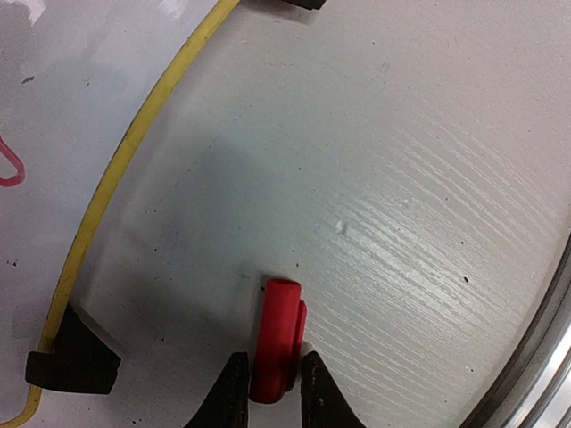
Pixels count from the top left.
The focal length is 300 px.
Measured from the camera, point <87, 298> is 4.0 inches away.
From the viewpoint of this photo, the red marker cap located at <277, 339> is 3.5 inches away.
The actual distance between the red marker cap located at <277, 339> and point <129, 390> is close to 2.7 inches.
